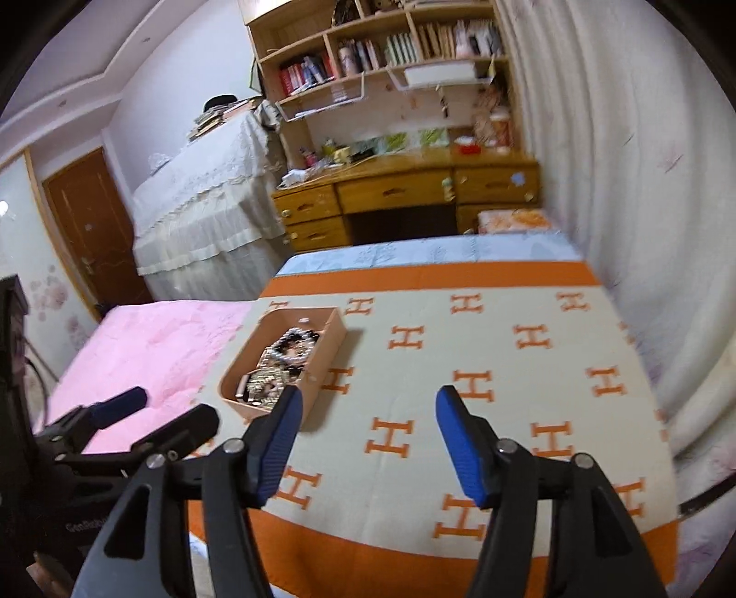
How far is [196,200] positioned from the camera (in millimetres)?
1312

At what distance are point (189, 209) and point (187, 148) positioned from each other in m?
0.435

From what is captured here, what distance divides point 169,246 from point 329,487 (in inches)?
75.24

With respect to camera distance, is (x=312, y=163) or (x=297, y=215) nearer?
(x=297, y=215)

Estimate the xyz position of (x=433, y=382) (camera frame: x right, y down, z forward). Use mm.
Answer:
(76, 76, 320)

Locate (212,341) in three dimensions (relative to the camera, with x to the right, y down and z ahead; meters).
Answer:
(-0.457, 0.070, 0.730)

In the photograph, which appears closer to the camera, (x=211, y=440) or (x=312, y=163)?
(x=211, y=440)

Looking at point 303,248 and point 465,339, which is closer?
point 465,339

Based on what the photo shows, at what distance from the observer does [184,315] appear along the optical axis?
35.50 inches

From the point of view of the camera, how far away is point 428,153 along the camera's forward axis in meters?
1.169

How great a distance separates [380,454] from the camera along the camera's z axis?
0.267m

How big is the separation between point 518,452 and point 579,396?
261 millimetres

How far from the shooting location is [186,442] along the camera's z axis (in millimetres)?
100

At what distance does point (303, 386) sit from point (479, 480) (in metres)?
0.273

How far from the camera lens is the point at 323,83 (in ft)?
3.465

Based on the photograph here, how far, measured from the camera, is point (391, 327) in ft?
1.348

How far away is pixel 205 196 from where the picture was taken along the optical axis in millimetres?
1282
